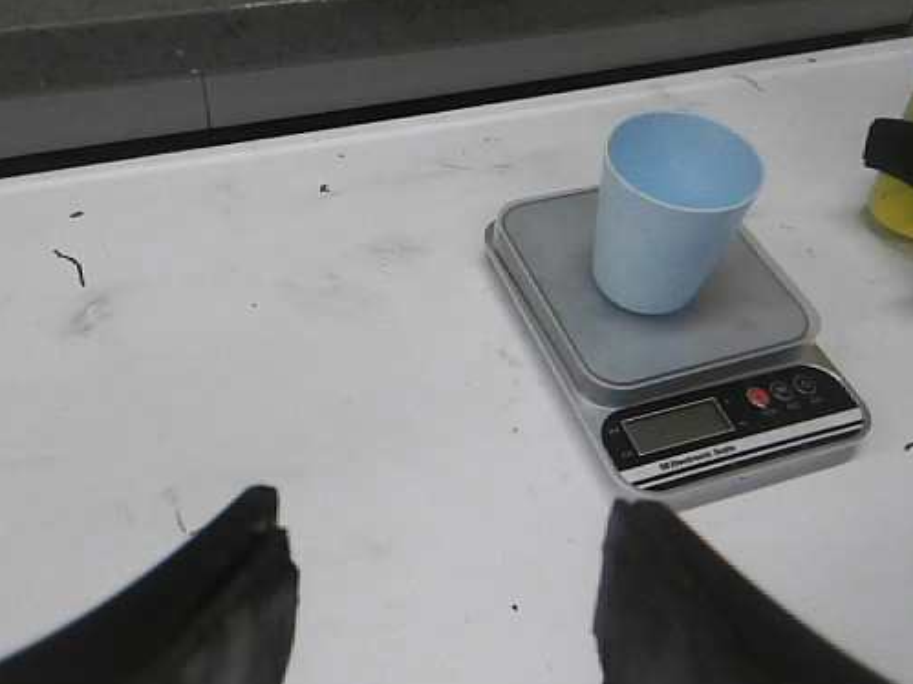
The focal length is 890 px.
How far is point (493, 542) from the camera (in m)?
0.42
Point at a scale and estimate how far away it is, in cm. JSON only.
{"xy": [685, 342], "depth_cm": 46.2}
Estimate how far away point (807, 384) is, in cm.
47.1
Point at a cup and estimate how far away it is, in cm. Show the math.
Position in the image: (670, 213)
Edges: (615, 302), (707, 117)
Size in the image = √((707 - 615)² + (302 - 117)²) = 207 px
True size ≈ 10.2 cm
Distance = focal length · true size / size in the image = 890 · 10.2 / 207 = 43.9 cm
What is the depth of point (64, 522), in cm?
40.5
